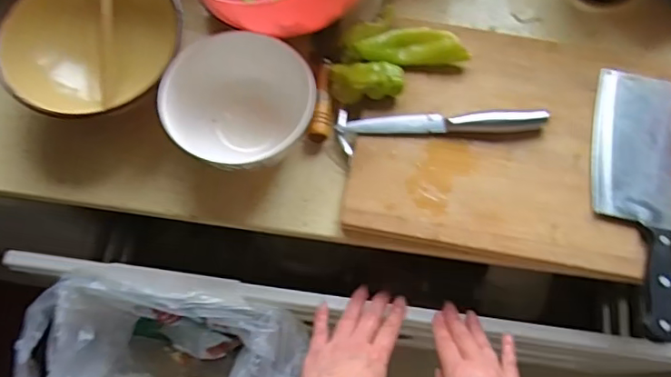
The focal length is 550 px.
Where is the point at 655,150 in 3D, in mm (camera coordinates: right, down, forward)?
(320, -38, 534)

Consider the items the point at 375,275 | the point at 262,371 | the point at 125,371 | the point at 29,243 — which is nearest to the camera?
the point at 262,371

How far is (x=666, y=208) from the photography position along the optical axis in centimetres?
51.3

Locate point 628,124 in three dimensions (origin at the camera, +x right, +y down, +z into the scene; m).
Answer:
(0.300, -0.065, 0.546)

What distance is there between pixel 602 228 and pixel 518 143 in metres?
0.116

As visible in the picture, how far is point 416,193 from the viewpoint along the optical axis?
0.549 meters

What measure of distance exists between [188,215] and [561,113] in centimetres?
40.3

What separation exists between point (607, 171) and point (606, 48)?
0.494 feet

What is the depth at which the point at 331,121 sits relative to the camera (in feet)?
1.900

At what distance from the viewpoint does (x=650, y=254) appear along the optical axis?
0.503 meters

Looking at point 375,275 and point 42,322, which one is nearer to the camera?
point 42,322

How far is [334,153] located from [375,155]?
45mm

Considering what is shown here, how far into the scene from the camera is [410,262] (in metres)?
0.836

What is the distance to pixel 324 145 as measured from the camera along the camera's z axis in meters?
0.582

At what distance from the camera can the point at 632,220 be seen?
0.519 metres

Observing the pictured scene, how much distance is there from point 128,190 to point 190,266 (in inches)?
12.15

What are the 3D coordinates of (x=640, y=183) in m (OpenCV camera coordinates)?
(0.298, -0.004, 0.524)

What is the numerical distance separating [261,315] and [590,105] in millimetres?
407

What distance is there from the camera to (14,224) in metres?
1.284

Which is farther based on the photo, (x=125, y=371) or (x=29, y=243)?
(x=29, y=243)

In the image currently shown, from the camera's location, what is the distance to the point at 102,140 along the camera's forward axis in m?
0.564

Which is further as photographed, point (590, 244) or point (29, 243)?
point (29, 243)

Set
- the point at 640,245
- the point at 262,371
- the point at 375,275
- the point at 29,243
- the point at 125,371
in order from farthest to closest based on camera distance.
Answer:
the point at 29,243 > the point at 375,275 > the point at 125,371 > the point at 262,371 > the point at 640,245
